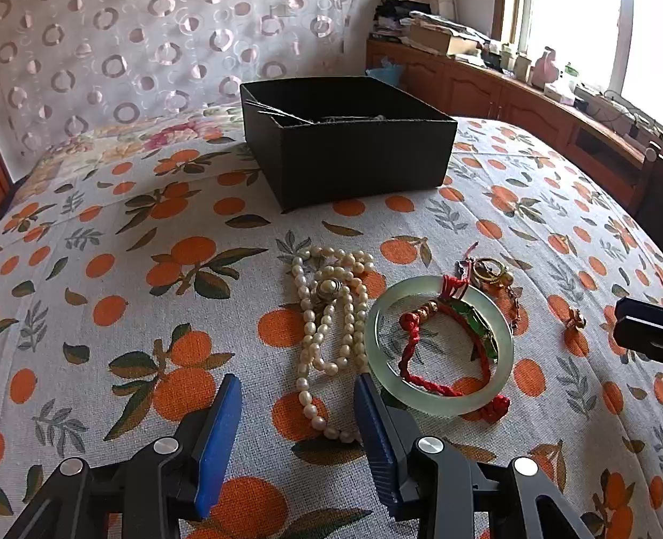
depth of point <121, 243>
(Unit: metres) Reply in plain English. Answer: Point <121, 243> is at a depth of 0.180 m.
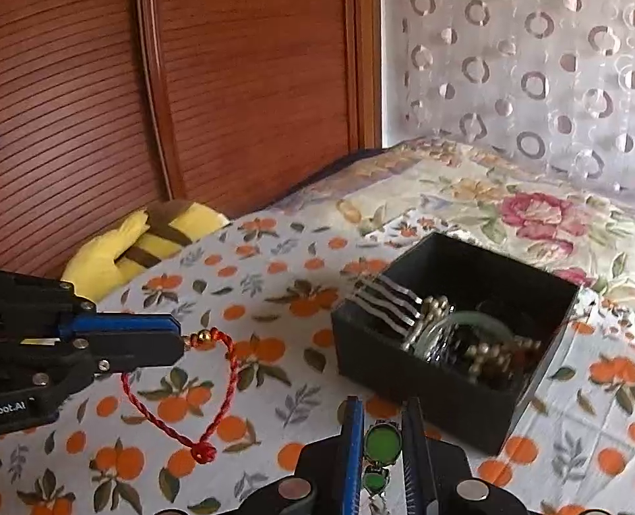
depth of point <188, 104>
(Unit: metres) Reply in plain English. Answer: Point <188, 104> is at a depth of 0.909 m.
